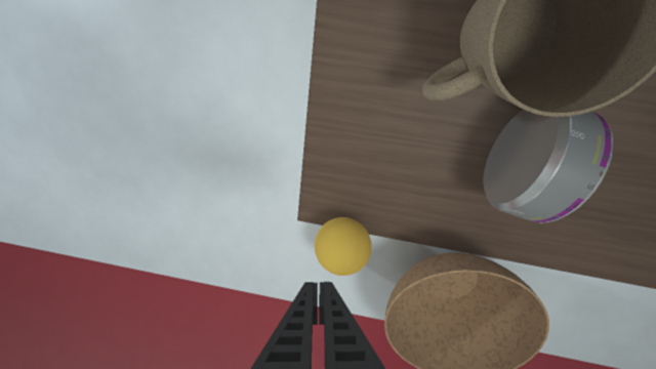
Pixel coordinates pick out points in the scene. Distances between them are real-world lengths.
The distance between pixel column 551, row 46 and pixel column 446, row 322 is 10.9in.
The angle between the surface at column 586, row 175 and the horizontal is 12°.
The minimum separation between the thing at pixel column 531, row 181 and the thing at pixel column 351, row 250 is 4.2in.
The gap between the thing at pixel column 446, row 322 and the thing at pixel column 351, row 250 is 1.3in.
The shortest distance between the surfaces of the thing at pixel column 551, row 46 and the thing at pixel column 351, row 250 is 5.2in.
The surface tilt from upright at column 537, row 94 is 4°.
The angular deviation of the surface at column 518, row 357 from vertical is 7°.
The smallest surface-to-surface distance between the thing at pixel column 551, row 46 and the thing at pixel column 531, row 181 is 0.3in.
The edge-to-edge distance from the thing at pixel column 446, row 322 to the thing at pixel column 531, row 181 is 1.8in.
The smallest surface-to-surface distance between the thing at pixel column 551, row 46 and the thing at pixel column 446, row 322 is 5.0in.
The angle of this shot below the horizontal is 63°.
